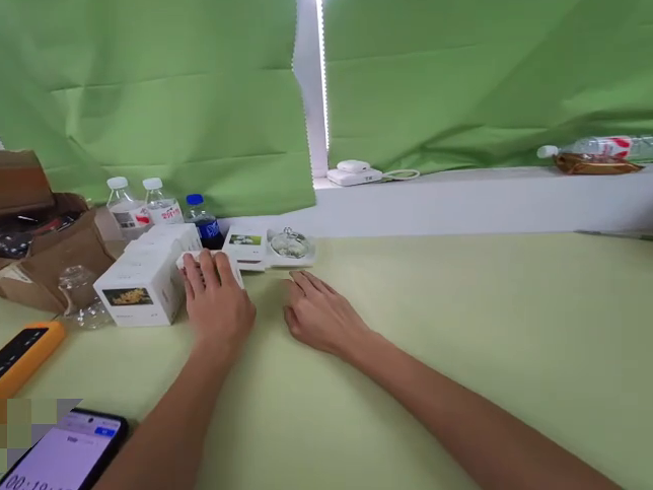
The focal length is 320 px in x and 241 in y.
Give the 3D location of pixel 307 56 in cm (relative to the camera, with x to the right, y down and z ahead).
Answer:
(-2.8, -41.6, 47.0)

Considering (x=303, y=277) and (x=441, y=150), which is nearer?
(x=303, y=277)

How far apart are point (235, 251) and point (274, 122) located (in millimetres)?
315

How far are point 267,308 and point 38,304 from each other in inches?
14.88

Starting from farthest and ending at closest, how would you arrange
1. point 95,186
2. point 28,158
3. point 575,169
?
point 95,186 > point 575,169 > point 28,158

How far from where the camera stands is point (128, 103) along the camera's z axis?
0.458 m

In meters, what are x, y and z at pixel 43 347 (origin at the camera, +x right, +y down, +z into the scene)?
(-0.375, 0.182, 0.406)

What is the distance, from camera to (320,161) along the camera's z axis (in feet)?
2.008

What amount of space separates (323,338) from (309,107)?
479 millimetres

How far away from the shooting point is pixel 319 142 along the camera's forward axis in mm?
585

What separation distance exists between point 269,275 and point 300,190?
0.211m

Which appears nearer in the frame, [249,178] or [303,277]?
[303,277]

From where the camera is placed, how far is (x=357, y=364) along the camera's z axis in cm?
37.8

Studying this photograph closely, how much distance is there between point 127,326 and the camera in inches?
17.86

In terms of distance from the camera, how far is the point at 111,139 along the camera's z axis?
506 mm

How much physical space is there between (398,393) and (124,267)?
1.251 feet

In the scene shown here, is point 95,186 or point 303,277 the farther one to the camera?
point 95,186

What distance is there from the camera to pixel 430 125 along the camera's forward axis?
1.958 feet

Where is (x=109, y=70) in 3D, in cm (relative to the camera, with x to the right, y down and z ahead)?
(-36.1, -38.2, 42.3)

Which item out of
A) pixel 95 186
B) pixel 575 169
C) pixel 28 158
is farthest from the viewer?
pixel 95 186

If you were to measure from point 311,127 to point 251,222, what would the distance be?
0.276 m

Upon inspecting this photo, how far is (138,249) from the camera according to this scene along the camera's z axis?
47.0cm

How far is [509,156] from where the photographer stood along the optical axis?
0.655 metres
